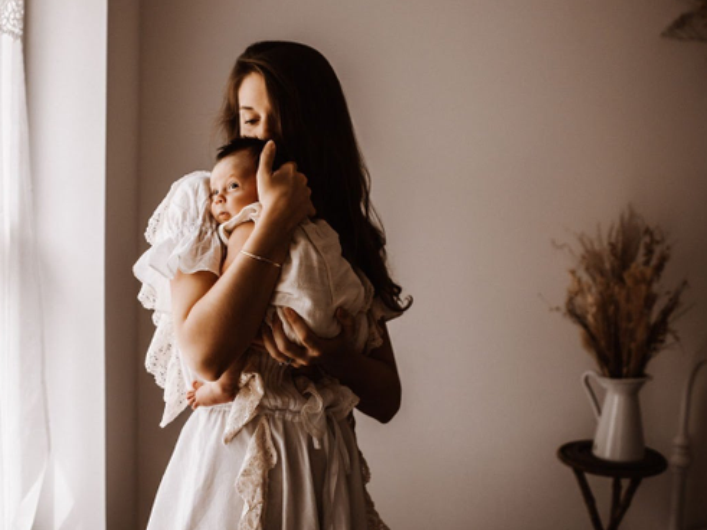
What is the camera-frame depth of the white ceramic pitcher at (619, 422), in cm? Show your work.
Edge pixels: (614, 378), (614, 463)
Physical size across the view ≈ 25.8 cm
Apparent size = 463 − 378 = 85 px
Focal length ≈ 630 px
Distance = focal length × physical size / apparent size = 630 × 25.8 / 85 = 191.2 cm
